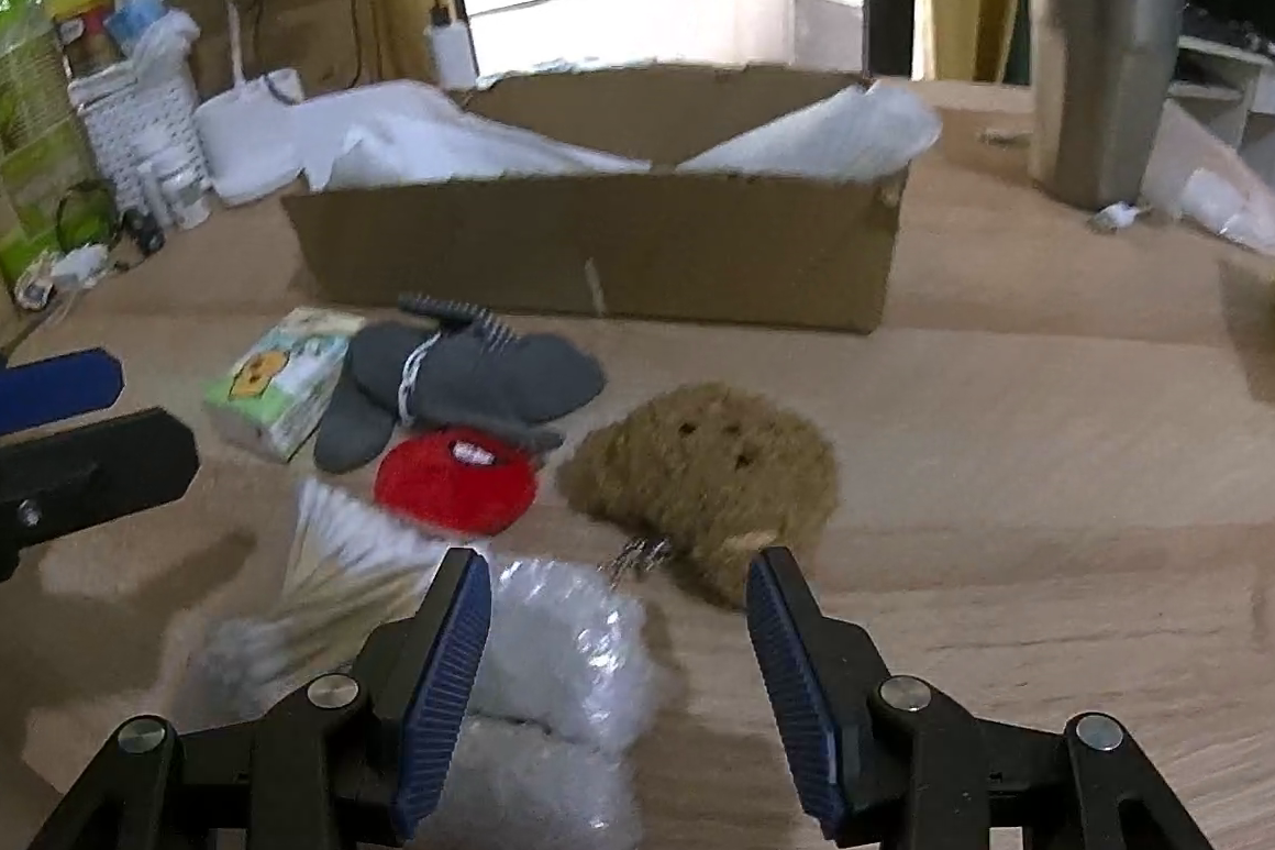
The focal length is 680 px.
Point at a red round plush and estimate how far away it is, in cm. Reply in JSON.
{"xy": [457, 481], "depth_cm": 18.0}
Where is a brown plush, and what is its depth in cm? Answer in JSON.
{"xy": [705, 459], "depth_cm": 17.6}
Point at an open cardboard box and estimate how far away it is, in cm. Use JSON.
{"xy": [606, 250], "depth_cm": 24.9}
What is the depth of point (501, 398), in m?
0.216
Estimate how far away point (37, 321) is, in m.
0.370
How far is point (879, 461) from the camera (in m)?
0.203
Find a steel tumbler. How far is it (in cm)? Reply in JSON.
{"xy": [1106, 74], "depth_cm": 24.9}
